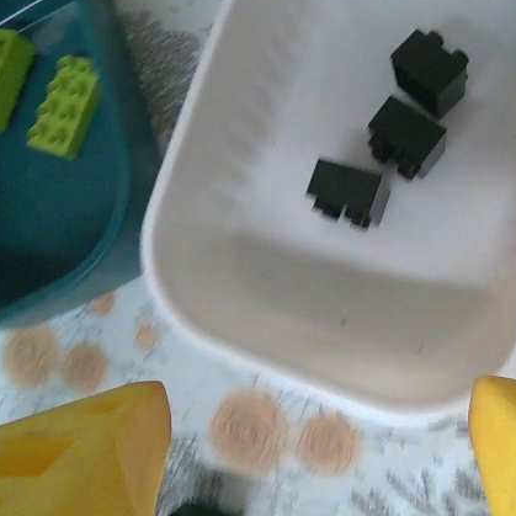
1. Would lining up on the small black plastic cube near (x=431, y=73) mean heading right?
yes
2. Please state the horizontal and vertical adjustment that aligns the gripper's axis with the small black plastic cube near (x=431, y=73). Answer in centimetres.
To line the gripper up with the small black plastic cube near (x=431, y=73) in its own frame, it should move 5.5 cm right and 3.9 cm up.
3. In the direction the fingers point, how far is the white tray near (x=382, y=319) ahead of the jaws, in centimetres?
It's 12.4 cm.
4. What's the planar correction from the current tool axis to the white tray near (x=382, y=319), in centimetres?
The in-plane displacement from the gripper axis to the white tray near (x=382, y=319) amounts to 3.3 cm right and 7.3 cm down.
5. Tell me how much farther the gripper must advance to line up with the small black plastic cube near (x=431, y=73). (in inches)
Close to 6.3 in.
